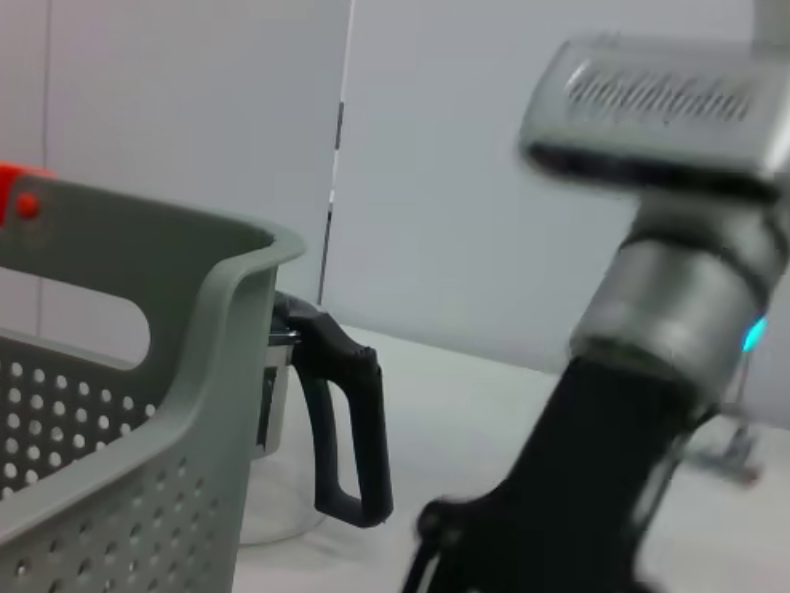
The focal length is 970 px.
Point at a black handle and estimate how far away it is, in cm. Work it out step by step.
Pixel: (325, 357)
Edge pixels: (320, 310), (366, 526)
Size in the image = √((366 - 320)² + (526 - 310)²) = 221 px
True size ≈ 11.2 cm
Distance = focal length × true size / size in the image = 970 × 11.2 / 221 = 49.2 cm
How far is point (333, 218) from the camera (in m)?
0.901
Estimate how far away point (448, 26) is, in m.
0.830
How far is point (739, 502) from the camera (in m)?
0.654
